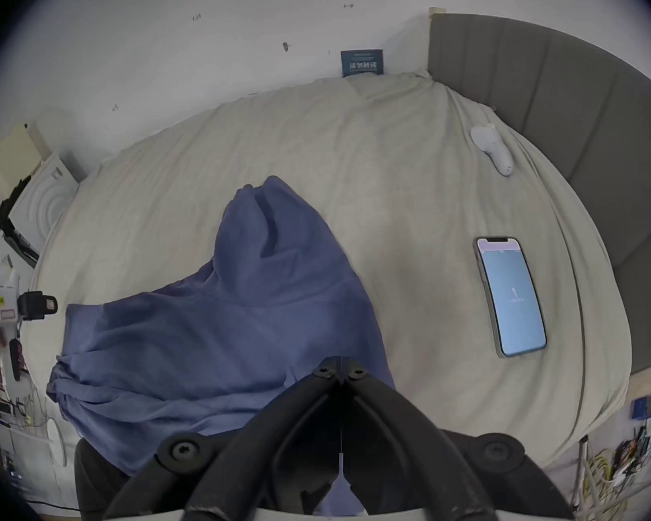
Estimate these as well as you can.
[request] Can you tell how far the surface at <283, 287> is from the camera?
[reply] 228 mm
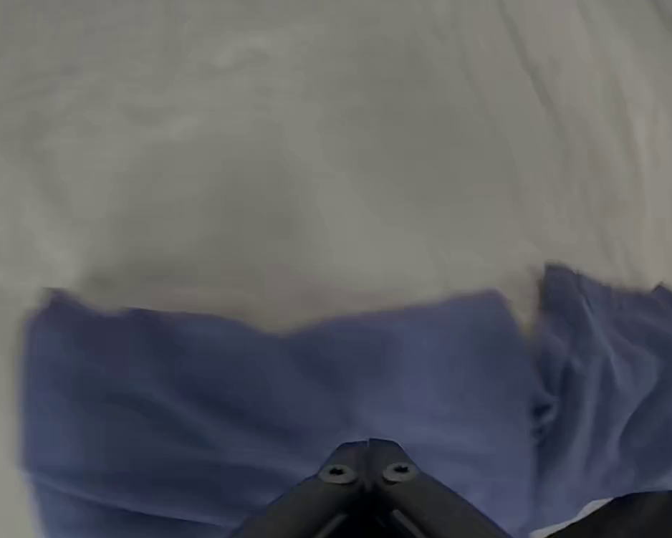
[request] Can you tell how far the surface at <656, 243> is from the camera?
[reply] 284 mm
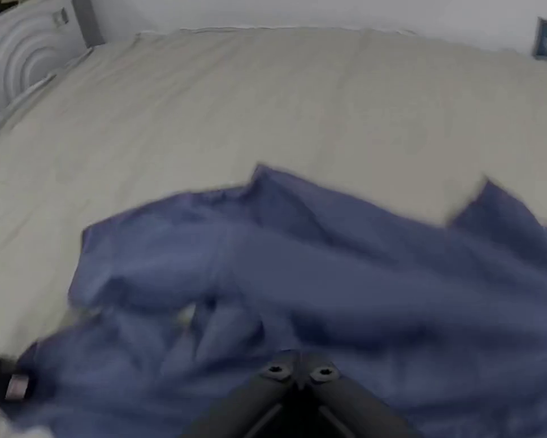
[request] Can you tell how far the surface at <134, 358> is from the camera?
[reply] 225 mm
